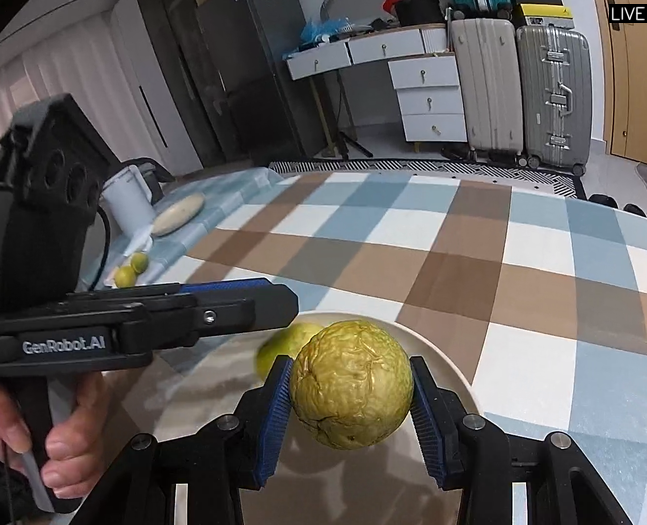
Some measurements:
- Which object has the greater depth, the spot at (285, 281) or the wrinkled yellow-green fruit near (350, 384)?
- The spot at (285, 281), I'd say.
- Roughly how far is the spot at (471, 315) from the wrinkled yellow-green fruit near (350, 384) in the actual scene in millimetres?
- Roughly 143 millimetres in a straight line.
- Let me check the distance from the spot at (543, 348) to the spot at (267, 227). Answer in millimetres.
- Somewhere around 334 millimetres.
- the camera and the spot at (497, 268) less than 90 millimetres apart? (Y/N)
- N
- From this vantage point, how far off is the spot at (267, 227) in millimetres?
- It's roughly 387 millimetres from the lens.
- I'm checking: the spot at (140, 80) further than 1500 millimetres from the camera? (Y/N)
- Y
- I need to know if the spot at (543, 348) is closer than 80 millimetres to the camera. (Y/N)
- N
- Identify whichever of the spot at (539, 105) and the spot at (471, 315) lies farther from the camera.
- That would be the spot at (539, 105).
